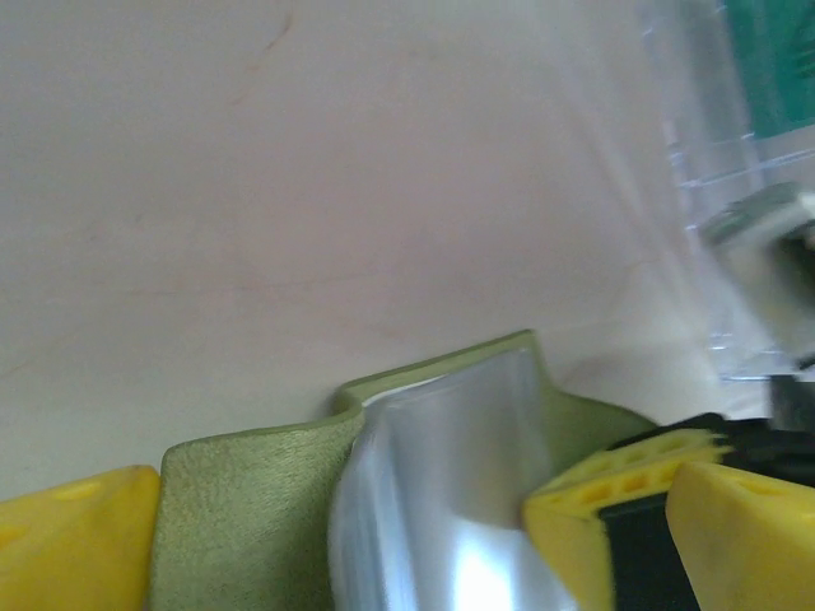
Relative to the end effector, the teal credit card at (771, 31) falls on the right.
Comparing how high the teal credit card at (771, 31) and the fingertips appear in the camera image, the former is higher.
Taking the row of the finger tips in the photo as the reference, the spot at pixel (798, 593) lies below it.
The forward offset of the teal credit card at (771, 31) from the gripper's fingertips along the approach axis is 0.19 meters.
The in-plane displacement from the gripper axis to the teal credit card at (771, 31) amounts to 0.16 meters right and 0.09 meters up.
